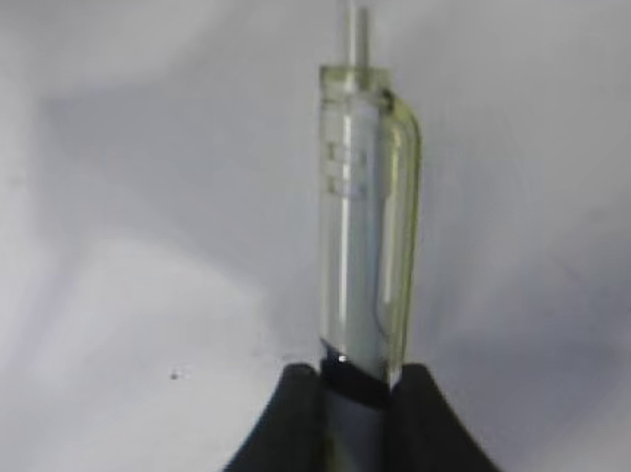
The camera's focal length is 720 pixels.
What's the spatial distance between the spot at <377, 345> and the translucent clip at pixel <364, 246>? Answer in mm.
16 millimeters
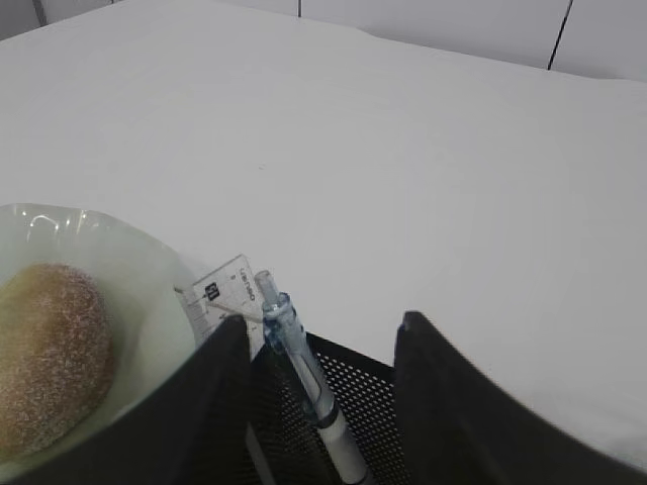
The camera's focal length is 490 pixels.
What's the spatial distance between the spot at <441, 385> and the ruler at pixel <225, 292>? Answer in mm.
97 millimeters
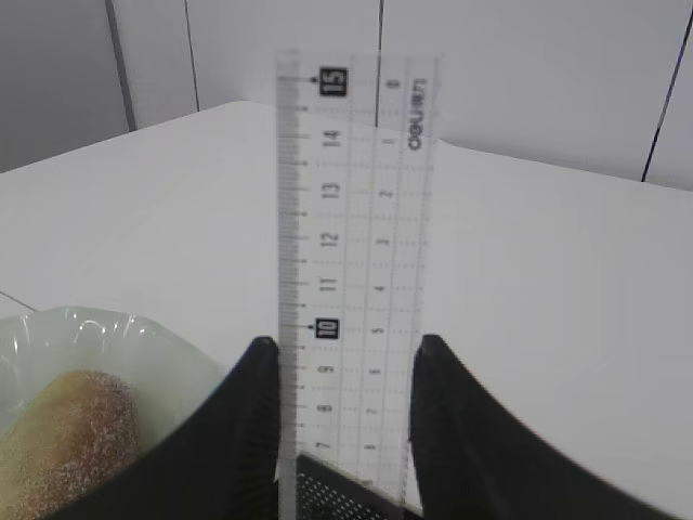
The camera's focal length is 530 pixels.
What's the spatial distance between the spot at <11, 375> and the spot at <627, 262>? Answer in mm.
513 millimeters
